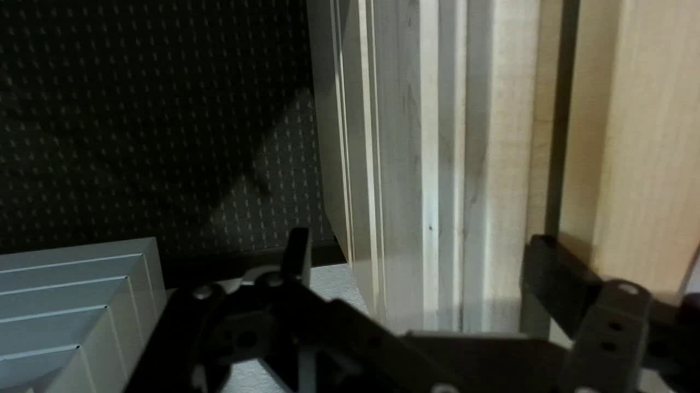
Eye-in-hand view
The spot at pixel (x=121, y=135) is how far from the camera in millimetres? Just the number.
770
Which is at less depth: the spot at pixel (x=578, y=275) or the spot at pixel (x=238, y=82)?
spot at pixel (x=578, y=275)
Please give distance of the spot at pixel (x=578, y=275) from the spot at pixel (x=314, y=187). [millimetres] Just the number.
747
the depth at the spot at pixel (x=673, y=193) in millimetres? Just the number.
129
